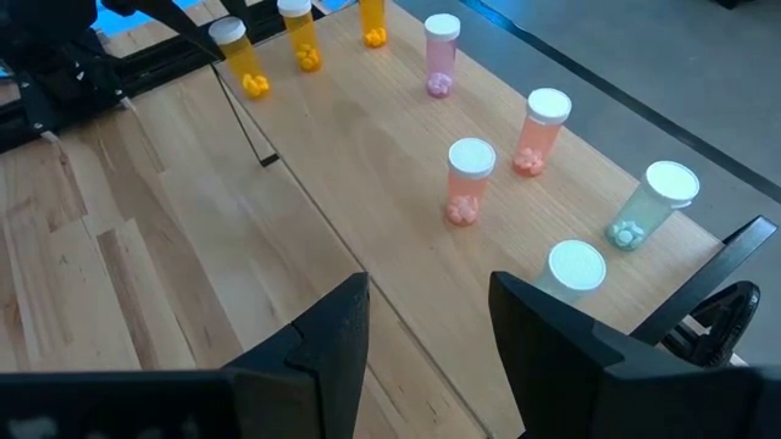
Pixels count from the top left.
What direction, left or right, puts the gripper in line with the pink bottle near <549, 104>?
Right.

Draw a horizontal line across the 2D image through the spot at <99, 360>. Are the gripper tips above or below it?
Above.

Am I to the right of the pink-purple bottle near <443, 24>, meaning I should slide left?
Nope.

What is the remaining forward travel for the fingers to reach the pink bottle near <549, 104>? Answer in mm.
157 mm.

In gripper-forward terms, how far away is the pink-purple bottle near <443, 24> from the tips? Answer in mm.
227 mm.

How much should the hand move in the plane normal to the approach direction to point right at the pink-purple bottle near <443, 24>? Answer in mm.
22 mm right, then 89 mm up.

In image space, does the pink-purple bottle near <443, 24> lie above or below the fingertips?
Above.

